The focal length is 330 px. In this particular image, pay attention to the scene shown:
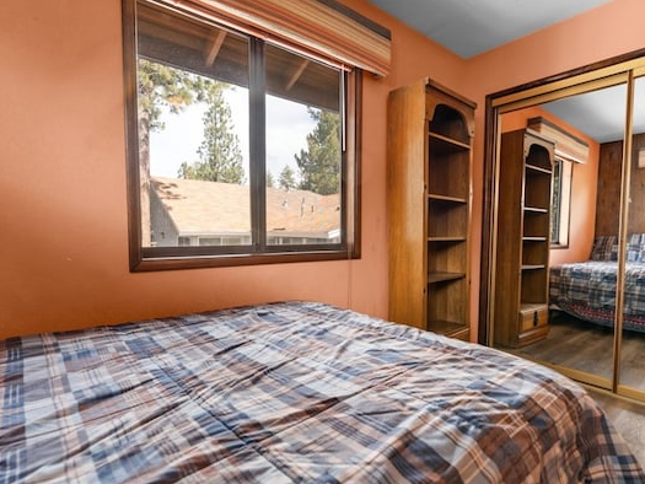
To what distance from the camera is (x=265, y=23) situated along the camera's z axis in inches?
65.6

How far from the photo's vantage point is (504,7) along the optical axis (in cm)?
212

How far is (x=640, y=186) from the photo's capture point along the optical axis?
6.30ft

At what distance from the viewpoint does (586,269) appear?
85.8 inches

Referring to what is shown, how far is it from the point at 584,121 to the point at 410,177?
1307mm

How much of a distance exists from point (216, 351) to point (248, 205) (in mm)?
970

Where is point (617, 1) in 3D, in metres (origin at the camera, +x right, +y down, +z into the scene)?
(1.86, -1.51, 1.97)

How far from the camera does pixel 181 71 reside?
1649 mm

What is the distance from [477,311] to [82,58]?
297 centimetres

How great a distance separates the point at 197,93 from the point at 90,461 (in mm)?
1592

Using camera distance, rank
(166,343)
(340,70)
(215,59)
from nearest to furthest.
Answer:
(166,343) → (215,59) → (340,70)

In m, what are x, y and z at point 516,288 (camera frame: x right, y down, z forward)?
(1.59, 0.38, 2.57)

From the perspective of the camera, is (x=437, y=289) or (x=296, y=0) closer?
(x=296, y=0)

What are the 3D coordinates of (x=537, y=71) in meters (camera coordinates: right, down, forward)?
(1.60, -1.26, 2.36)

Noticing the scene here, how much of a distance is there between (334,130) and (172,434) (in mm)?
1931

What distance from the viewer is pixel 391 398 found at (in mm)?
676

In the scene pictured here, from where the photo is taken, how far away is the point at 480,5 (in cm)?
212

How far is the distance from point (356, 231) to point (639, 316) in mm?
1880

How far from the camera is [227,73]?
1.77 m

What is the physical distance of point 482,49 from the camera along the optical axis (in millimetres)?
2634

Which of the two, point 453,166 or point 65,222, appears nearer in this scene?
point 65,222

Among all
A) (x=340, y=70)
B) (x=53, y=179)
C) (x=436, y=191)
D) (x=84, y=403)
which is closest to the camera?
(x=84, y=403)

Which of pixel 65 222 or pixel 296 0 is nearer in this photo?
pixel 65 222
